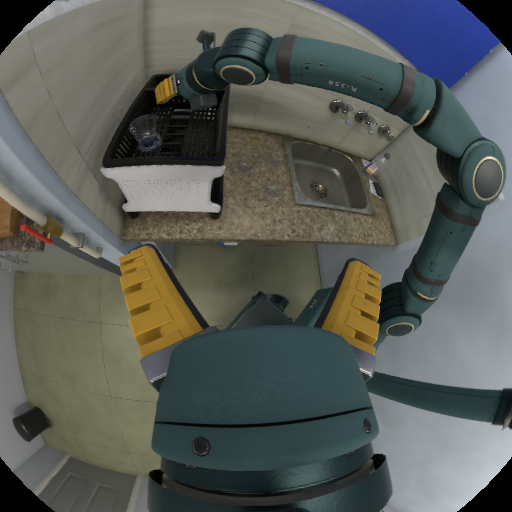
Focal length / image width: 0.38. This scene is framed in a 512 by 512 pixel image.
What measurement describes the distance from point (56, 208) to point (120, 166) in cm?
16.7

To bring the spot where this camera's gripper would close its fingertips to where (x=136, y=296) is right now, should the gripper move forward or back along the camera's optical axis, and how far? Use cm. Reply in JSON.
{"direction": "back", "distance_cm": 5.1}

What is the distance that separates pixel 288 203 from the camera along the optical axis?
730mm

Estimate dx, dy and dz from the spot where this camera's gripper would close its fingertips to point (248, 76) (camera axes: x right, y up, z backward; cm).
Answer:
(-0.7, 21.9, -4.3)

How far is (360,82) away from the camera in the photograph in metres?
0.126

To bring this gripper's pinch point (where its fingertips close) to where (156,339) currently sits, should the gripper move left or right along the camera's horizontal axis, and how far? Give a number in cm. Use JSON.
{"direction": "left", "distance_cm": 3.1}

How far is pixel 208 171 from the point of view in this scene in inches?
15.43

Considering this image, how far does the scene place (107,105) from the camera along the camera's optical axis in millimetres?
283

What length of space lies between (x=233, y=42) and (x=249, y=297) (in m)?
1.411

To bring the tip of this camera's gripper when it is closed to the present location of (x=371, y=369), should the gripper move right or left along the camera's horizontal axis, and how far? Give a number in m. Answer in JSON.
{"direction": "right", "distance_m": 0.040}

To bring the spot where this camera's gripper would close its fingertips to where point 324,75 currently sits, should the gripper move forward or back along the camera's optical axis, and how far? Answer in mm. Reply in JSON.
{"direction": "forward", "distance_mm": 19}

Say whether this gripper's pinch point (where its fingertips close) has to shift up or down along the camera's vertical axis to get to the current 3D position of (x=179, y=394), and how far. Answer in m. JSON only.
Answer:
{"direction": "down", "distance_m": 0.022}

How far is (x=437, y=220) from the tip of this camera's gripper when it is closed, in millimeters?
301

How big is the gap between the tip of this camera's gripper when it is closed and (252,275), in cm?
136.3

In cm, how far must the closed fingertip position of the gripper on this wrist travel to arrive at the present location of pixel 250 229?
55.2

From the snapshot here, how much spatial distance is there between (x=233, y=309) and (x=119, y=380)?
1.074m

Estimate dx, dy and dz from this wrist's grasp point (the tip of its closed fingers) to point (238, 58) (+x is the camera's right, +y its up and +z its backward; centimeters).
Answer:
(-1.7, 22.3, -1.7)

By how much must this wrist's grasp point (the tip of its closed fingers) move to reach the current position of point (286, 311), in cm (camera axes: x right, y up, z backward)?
(23.8, -42.2, -135.3)

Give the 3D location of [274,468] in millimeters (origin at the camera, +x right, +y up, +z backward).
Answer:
(3, -36, -19)

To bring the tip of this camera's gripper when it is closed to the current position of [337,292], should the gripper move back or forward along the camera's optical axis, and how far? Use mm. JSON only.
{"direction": "back", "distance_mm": 30}
